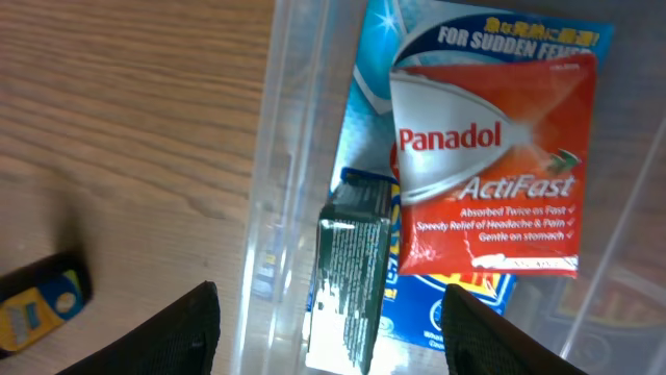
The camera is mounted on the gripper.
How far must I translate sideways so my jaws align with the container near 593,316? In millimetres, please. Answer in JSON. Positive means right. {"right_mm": 154}
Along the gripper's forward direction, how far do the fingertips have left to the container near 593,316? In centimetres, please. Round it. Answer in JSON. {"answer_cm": 8}
